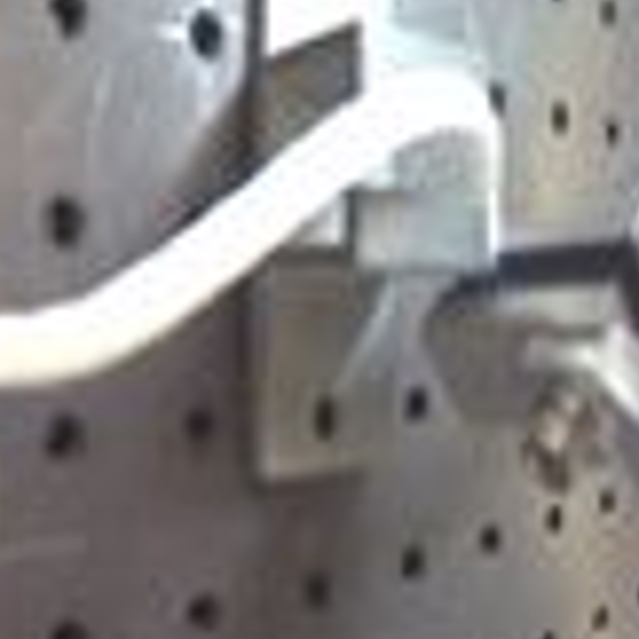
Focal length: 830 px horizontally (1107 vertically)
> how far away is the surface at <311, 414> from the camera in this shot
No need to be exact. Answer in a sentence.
It's about 14 centimeters away.
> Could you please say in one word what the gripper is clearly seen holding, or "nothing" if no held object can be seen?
Nothing
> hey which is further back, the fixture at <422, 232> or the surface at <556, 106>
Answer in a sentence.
The farther one is the surface at <556, 106>.
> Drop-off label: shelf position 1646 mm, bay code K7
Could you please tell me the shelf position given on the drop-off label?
1646 mm
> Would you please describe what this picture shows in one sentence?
A blurry close-up shows a thick, bright white cable-like strand curving in front of metal brackets on a grey panel dotted with holes.
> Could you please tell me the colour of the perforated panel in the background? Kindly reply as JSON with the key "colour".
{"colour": "grey"}
